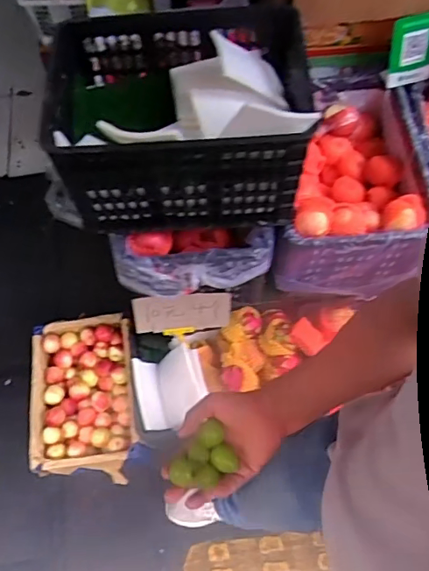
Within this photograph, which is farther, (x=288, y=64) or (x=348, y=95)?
(x=348, y=95)

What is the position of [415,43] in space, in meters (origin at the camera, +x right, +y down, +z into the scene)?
(0.482, -0.581, 1.208)

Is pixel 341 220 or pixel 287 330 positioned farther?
pixel 287 330

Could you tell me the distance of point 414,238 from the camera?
1.110 meters

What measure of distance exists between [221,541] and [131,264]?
87.8cm

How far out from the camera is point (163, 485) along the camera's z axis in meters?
1.449

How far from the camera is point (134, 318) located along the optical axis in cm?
132.0

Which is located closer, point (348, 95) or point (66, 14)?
point (348, 95)

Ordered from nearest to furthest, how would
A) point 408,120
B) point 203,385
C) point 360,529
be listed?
point 360,529, point 408,120, point 203,385

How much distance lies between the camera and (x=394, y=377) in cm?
57.3

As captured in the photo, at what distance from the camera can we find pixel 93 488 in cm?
146.4

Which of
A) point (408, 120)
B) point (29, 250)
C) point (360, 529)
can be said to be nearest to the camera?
point (360, 529)

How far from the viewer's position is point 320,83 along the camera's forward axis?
131.2cm

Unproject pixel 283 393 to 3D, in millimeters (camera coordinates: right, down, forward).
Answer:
(82, 130, 594)

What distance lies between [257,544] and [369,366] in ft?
3.508

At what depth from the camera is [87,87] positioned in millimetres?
1117

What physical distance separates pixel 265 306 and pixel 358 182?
16.70 inches

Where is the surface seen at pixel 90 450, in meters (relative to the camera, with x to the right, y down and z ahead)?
(-0.339, 0.452, 1.333)

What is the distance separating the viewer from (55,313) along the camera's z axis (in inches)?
76.41

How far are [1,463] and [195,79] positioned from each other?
125.5 centimetres

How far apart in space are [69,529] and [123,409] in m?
0.412

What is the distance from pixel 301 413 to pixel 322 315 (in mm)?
855

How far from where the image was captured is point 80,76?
1.109 m
